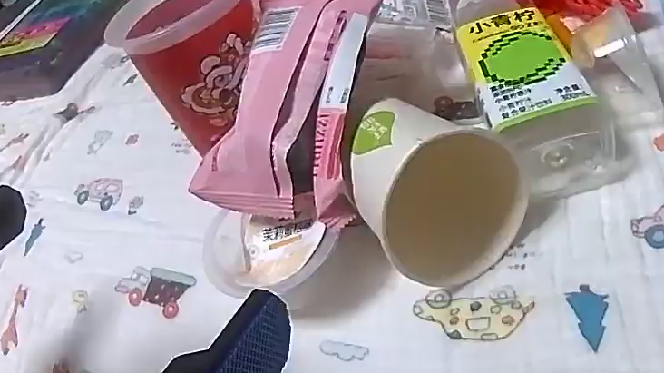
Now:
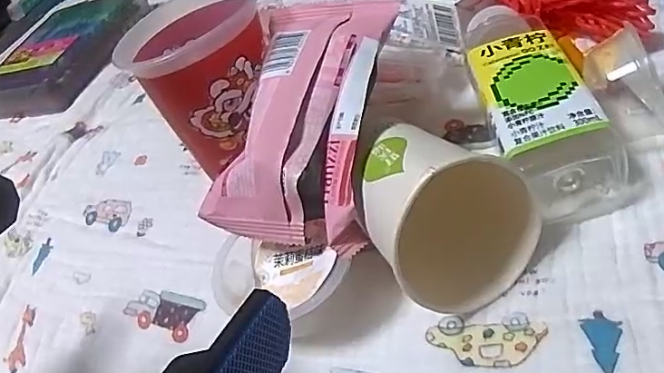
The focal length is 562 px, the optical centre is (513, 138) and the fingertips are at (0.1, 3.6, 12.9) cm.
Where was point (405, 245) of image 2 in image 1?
[393, 217]
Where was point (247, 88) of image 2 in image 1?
[237, 64]
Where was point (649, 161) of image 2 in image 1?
[636, 138]
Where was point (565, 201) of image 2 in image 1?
[553, 177]
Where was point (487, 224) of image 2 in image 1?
[474, 198]
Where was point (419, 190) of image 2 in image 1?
[406, 161]
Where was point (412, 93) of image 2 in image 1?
[402, 69]
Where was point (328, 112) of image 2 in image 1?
[318, 86]
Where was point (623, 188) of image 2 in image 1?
[611, 164]
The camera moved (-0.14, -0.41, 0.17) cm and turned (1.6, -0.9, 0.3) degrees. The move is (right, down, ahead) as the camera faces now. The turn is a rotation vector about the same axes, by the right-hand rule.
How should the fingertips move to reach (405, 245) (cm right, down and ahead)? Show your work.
Match in image 1: (393, 217)
Lens distortion: small
With the camera's turn undone = (393, 217) rotated by (-1.6, 0.9, -0.3) degrees = (402, 233)
Shift in y = 233 - 245 = -12 px
Pixels from centre = 233 - 138 = 95 px
Depth = (focal length * move down - pixels from centre * move ahead) / shift = (562 * (-0.41) - 95 * 0.17) / (-12) = (-230.42 - 16.15) / (-12) = -246.57 / (-12) = 20.5 cm
Right of the camera = (x - centre x) * depth / focal length = (405 - 513) * 20.5 / 562 = -3.9 cm
Down from the camera = (y - centre y) * depth / focal length = (245 - 138) * 20.5 / 562 = 3.9 cm
From the fingertips = (right, down, depth) - fingertips = (-3.9, 3.9, 20.5) - (0.1, 3.6, 12.9) = (-4.0, 0.3, 7.6) cm
Between the fingers? no
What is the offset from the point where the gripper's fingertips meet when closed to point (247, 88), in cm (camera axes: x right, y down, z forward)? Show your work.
Match in image 1: (237, 64)
Lens distortion: too large to triangulate
Depth by eye ~ 26.3 cm
Right of the camera ~ -13.6 cm
Down from the camera ~ -2.6 cm
From the fingertips = (right, down, depth) - fingertips = (-13.6, -2.6, 26.3) - (0.1, 3.6, 12.9) = (-13.7, -6.2, 13.4) cm
Between the fingers? no
